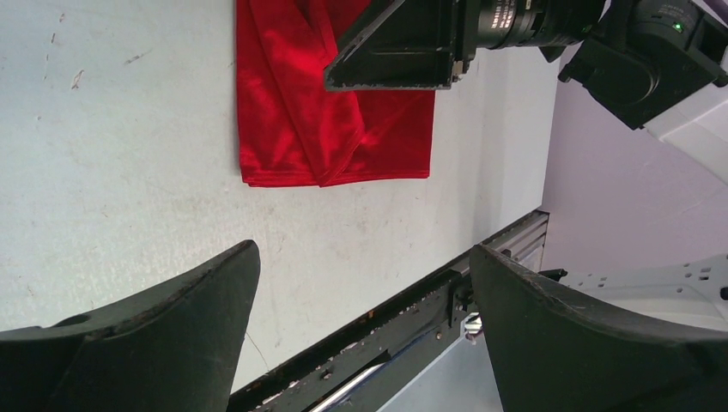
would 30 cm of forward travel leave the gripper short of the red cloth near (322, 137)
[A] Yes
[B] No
[B]
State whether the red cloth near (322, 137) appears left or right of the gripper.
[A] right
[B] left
[B]
